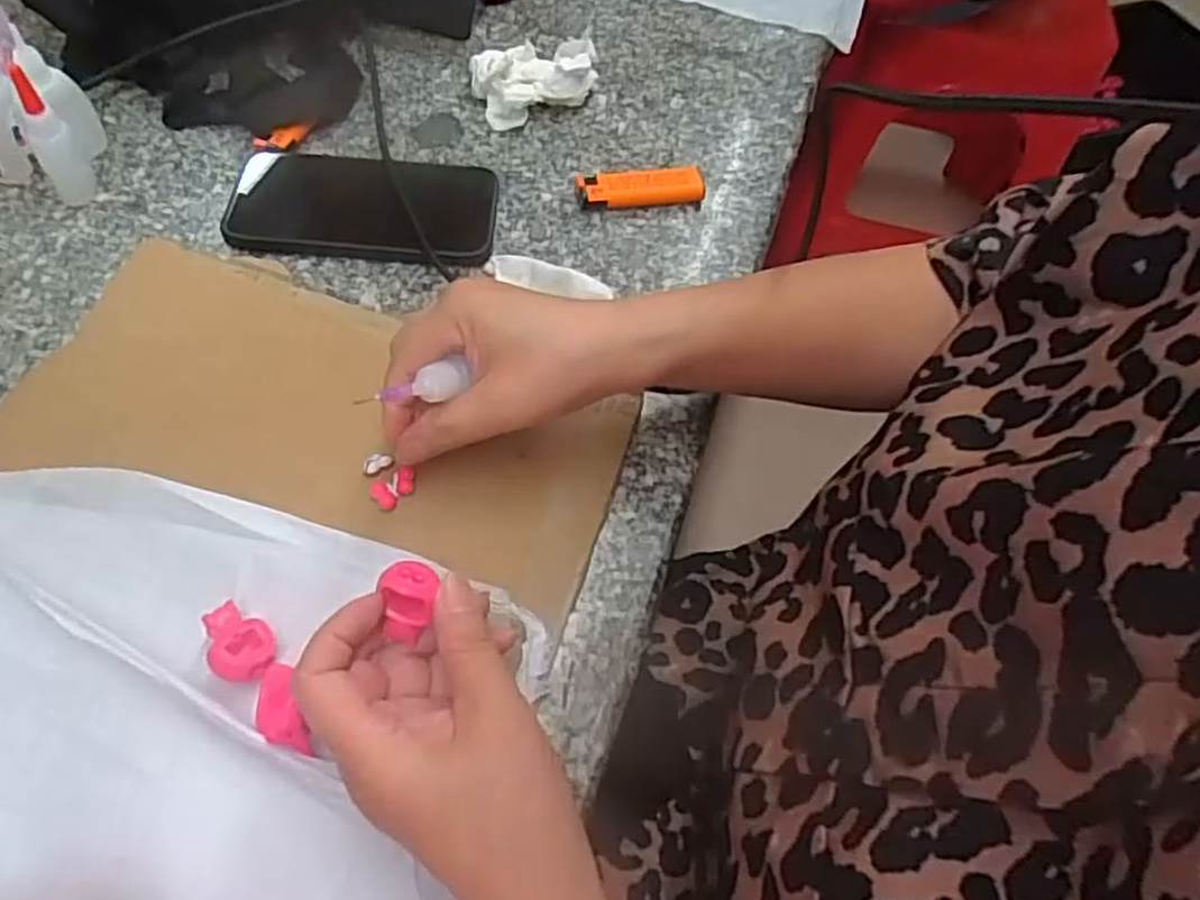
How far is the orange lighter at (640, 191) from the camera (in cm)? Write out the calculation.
Edge pixels: (576, 194), (705, 185)
Actual size ≈ 8.4 cm
Apparent size = √((705 − 576)² + (194 − 185)²) = 129 px
Focal length ≈ 790 px
Depth = focal length × actual size ÷ apparent size = 790 × 8.4 ÷ 129 = 51.4 cm
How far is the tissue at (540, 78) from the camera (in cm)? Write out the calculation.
Edge pixels: (471, 94), (598, 73)
Actual size ≈ 9.2 cm
Apparent size = √((598 − 471)² + (94 − 73)²) = 129 px
Depth = focal length × actual size ÷ apparent size = 790 × 9.2 ÷ 129 = 56.3 cm
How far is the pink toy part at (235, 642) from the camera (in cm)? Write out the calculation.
Edge pixels: (231, 600), (231, 684)
Actual size ≈ 3.4 cm
Apparent size = 684 − 600 = 84 px
Depth = focal length × actual size ÷ apparent size = 790 × 3.4 ÷ 84 = 32.0 cm
